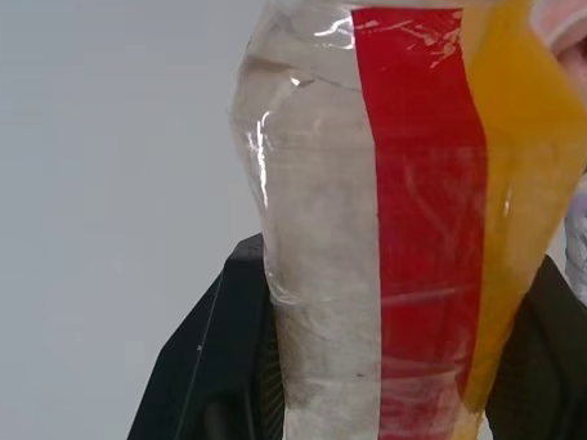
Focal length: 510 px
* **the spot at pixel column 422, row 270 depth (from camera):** 6.2 cm
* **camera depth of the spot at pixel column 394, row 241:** 6.1 cm
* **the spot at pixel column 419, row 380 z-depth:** 7.1 cm
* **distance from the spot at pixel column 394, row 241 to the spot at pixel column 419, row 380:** 2.3 cm
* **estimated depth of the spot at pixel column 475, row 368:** 7.0 cm
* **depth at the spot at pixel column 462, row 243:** 6.0 cm
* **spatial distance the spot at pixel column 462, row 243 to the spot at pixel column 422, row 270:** 0.6 cm
